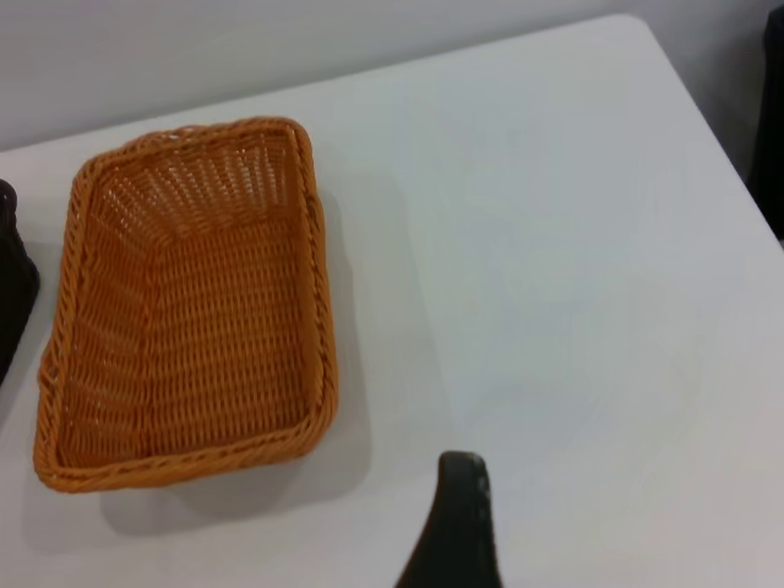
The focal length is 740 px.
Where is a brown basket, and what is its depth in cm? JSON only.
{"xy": [183, 300], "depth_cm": 61.6}
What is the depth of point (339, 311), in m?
0.587
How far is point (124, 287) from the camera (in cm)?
60.6
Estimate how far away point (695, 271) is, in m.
0.558
